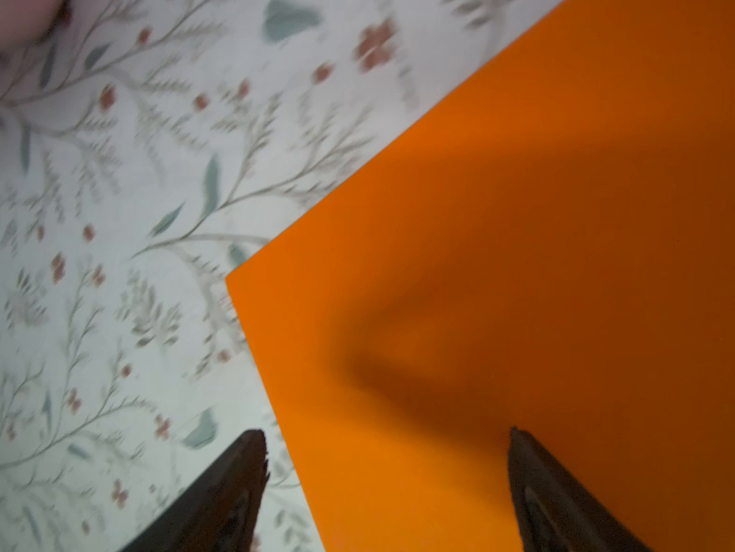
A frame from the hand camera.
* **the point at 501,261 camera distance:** 97 mm
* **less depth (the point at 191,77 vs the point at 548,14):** The point at 548,14
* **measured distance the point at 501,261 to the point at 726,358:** 59 mm
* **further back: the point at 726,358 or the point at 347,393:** The point at 347,393
